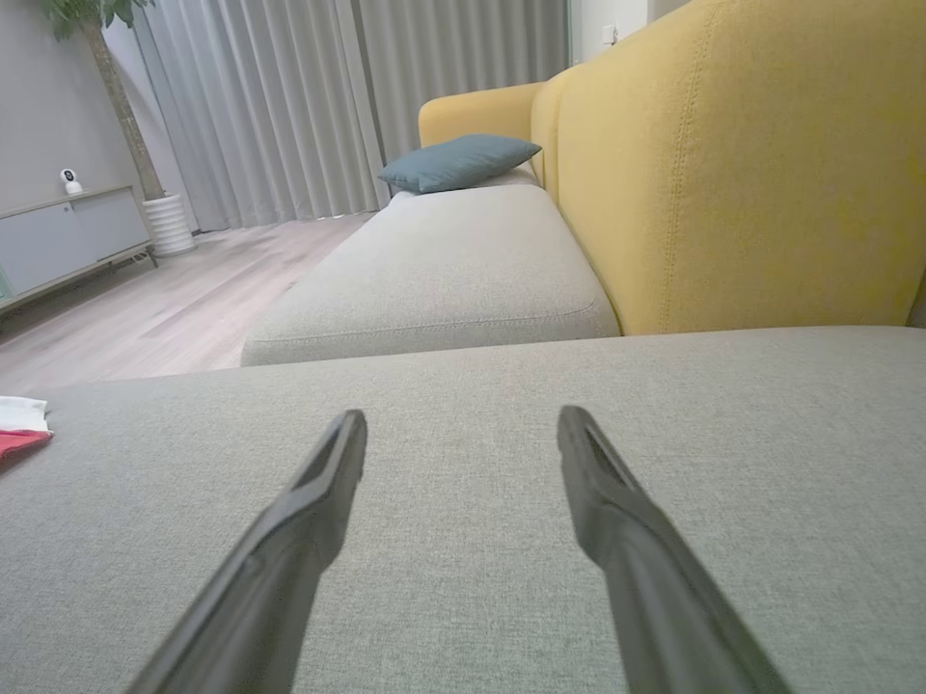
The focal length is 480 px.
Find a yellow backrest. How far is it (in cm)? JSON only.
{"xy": [760, 126], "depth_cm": 45.4}
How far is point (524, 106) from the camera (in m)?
2.534
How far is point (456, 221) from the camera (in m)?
1.084
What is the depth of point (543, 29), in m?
3.128
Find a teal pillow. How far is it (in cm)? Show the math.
Location: (460, 162)
Edge pixels: (390, 184), (530, 141)
Span in the image = sqrt((530 - 390)^2 + (184 - 141)^2) = 146 px
Physical span: about 53.6 cm
Depth = focal length * physical span / span in the image = 480 * 53.6 / 146 = 176.2 cm
